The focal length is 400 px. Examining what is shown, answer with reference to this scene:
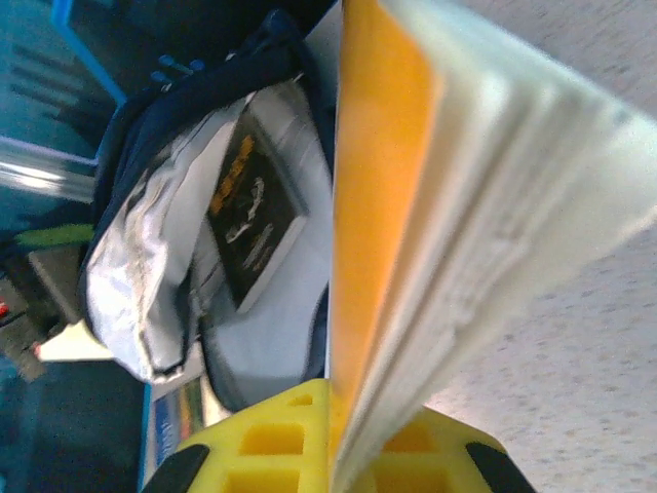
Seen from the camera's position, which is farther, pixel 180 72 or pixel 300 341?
pixel 180 72

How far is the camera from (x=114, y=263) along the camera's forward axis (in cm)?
26.9

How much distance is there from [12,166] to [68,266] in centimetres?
67.6

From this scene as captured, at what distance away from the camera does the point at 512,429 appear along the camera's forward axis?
0.770 ft

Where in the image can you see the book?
[472, 235]

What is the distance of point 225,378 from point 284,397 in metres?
0.312

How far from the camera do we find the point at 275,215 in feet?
1.142

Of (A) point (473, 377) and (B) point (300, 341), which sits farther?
(B) point (300, 341)

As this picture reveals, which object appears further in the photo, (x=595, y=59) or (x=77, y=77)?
(x=77, y=77)

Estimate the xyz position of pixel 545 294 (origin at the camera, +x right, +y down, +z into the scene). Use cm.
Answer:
(12.6, 2.6, 23.4)

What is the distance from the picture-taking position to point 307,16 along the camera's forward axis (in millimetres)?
524

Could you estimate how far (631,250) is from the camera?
20.4 centimetres

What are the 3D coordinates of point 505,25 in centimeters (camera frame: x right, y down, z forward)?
(12.6, -16.2, 28.6)

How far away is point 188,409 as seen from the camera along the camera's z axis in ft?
1.863

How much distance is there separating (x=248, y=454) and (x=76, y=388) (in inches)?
32.70

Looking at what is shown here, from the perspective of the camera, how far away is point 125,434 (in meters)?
0.753

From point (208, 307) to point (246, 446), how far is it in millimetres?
356

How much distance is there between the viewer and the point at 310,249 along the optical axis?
318mm
